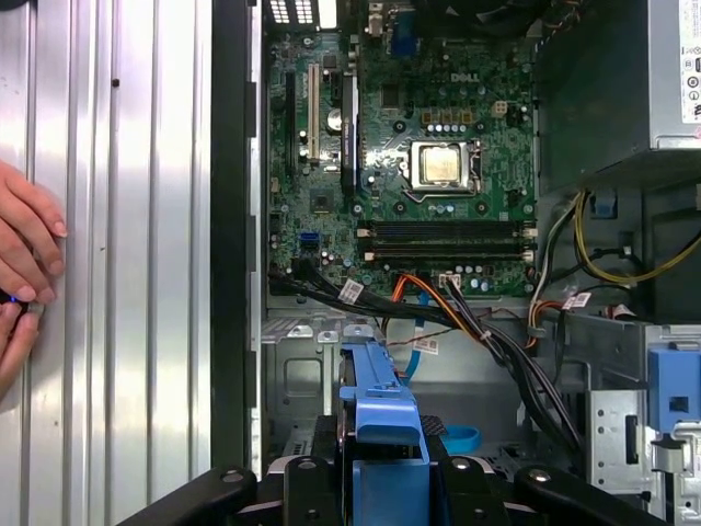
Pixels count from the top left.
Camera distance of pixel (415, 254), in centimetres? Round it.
About 39 cm
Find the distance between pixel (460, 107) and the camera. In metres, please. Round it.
About 0.40 m
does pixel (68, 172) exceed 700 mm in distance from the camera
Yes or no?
No
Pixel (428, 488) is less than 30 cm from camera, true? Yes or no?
Yes
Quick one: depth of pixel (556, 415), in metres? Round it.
About 0.30 m
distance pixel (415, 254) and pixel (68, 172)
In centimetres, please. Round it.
About 34 cm
